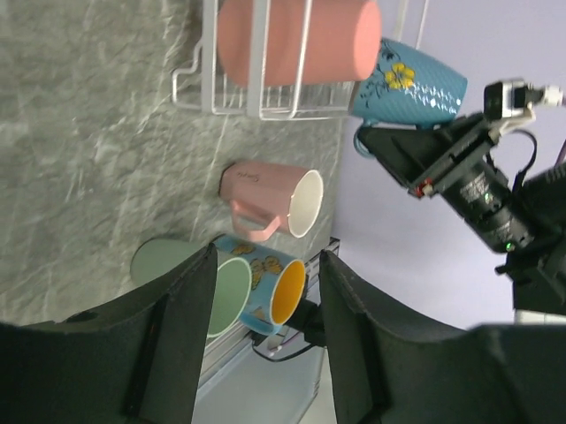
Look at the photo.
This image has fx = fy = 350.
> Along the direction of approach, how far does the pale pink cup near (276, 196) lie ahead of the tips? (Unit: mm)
177 millimetres more.
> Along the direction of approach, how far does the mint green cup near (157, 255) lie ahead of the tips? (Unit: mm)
100 millimetres more.
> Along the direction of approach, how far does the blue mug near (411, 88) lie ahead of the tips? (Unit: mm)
223 millimetres more.
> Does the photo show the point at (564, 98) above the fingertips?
Yep.
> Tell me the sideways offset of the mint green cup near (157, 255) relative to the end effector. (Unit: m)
Just about 0.116 metres to the left.
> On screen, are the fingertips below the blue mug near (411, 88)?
Yep.
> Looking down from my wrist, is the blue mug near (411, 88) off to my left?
nope
